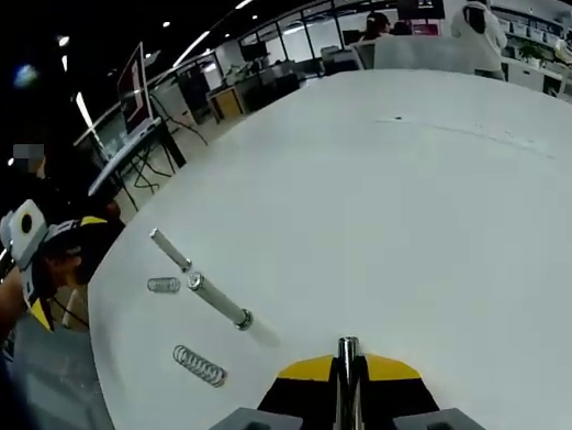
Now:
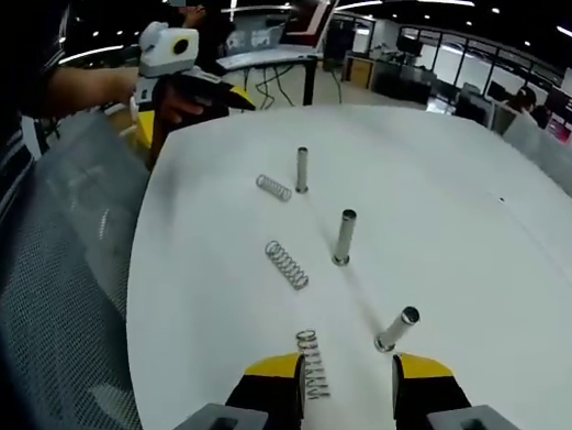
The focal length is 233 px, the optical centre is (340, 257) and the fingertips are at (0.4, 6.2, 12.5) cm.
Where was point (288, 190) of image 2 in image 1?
[173, 279]
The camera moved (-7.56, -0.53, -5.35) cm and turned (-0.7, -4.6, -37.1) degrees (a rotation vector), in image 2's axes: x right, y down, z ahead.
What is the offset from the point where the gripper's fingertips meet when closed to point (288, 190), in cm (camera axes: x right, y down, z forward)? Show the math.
Same point in image 1: (173, 279)
Lens distortion: too large to triangulate
Depth by eye ≈ 26.6 cm
Right of the camera ≈ -6.2 cm
Down from the camera ≈ -8.0 cm
From the fingertips = (right, down, depth) - fingertips = (-6.2, -8.0, 26.6) - (0.4, 6.2, 12.5) = (-6.6, -14.2, 14.1) cm
Would the fingertips close on that exact spot? no
